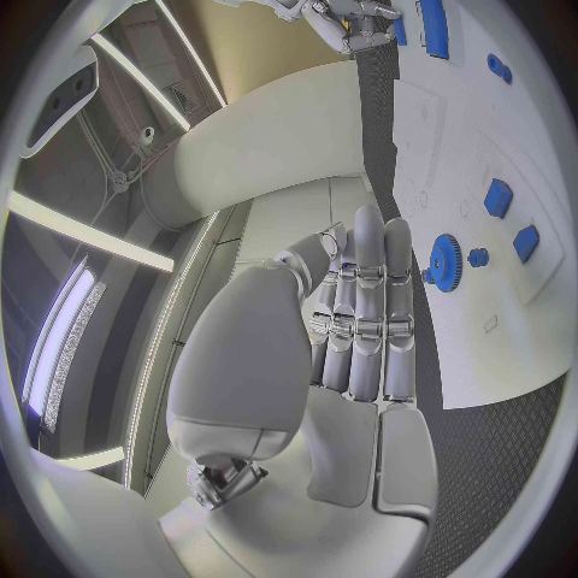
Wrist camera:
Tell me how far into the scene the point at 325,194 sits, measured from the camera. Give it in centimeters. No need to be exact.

About 137 centimeters.

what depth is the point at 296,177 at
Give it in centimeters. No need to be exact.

Estimated at 105 centimeters.

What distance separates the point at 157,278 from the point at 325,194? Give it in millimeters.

About 1850 millimeters, straight-line.

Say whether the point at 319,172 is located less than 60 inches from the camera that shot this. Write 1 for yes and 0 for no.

1

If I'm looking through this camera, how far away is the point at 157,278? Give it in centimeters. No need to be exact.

141 centimeters from the camera.

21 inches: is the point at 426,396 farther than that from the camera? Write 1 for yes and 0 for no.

0

